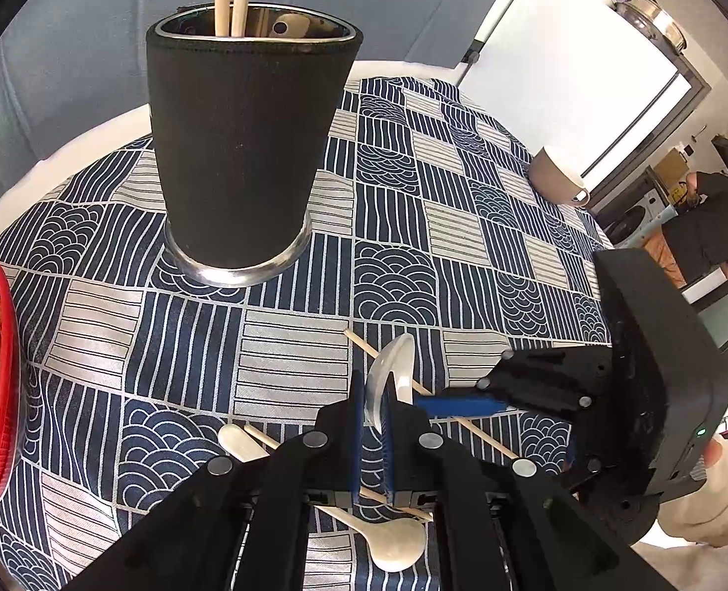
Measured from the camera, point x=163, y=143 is 109 mm away.
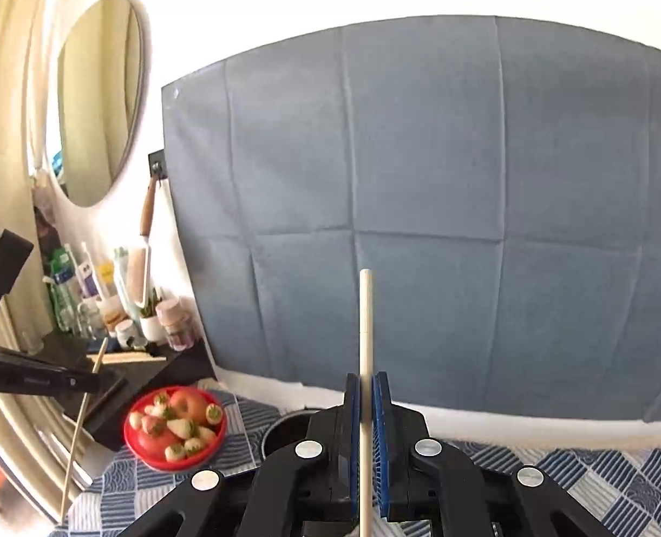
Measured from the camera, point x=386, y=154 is 417 mm away.
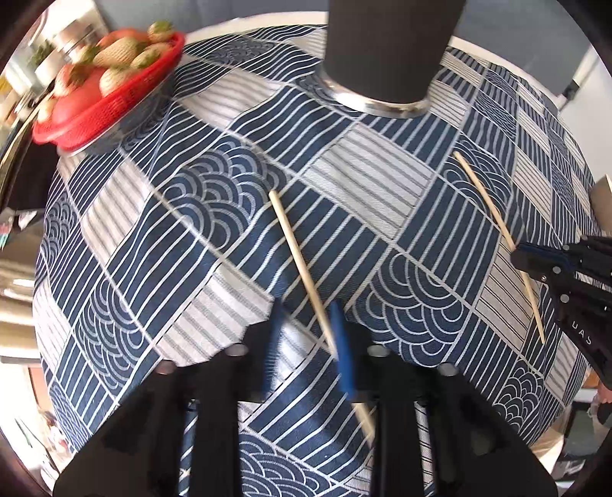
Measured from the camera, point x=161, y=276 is 130 mm away.
